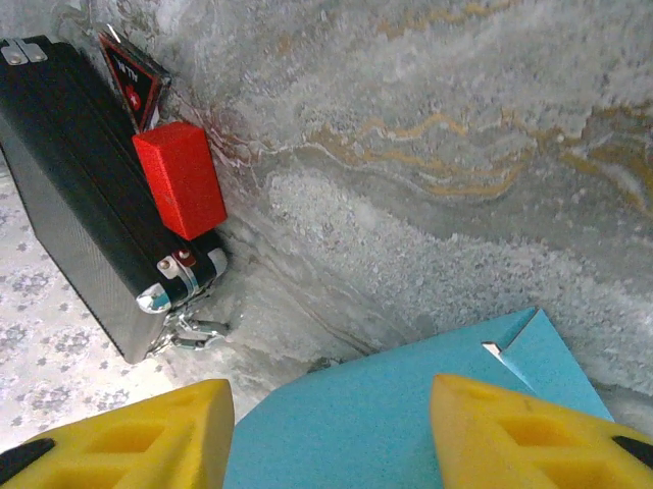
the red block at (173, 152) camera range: 21 cm
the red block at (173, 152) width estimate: 4 cm
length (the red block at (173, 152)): 6 cm
